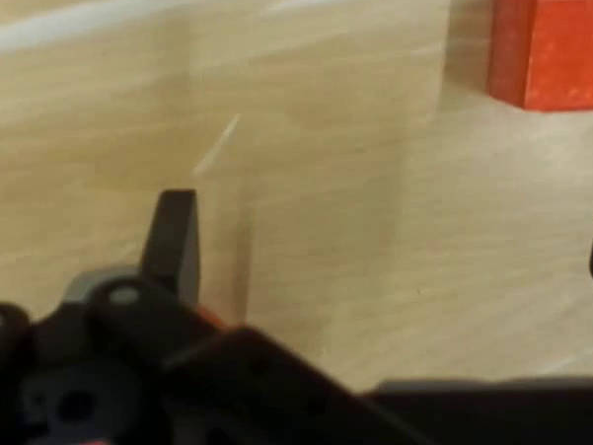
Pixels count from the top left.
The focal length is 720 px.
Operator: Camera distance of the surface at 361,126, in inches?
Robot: 7.5in
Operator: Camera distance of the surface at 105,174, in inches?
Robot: 7.1in
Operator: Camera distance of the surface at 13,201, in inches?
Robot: 7.0in
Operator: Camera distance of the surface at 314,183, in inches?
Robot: 7.5in
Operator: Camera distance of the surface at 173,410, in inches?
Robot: 3.9in
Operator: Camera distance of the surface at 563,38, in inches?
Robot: 6.6in
